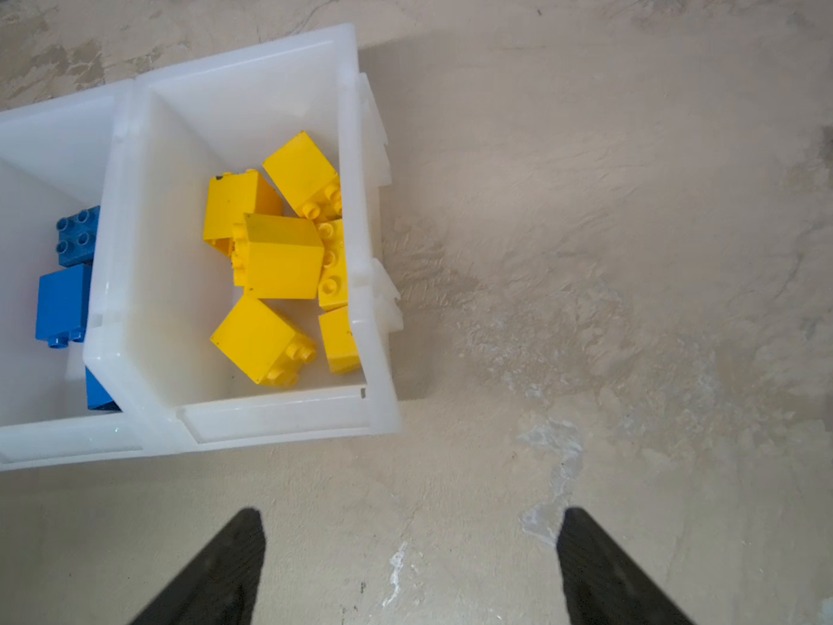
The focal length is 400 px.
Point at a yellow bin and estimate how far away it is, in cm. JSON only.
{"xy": [244, 414], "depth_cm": 19.1}
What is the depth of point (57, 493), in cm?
24.6
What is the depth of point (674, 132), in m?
0.233
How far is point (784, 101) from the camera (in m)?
0.226
